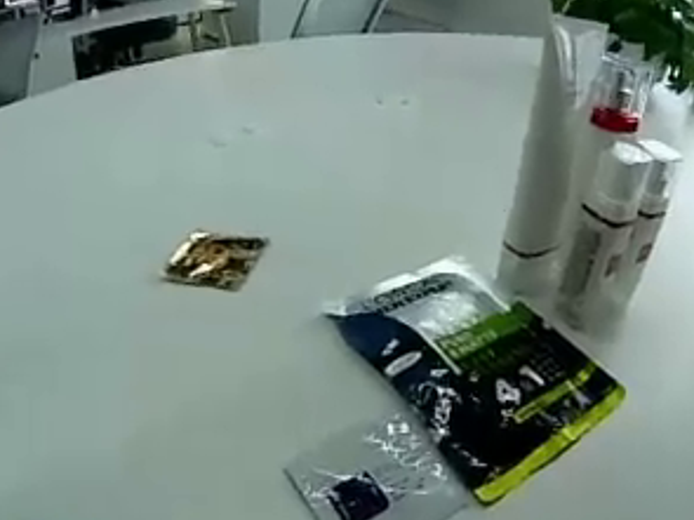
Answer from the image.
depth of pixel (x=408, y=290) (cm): 32.8
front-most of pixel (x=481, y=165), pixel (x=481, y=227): pixel (x=481, y=227)
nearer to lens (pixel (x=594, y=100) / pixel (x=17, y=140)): pixel (x=594, y=100)
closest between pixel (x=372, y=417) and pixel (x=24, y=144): pixel (x=372, y=417)
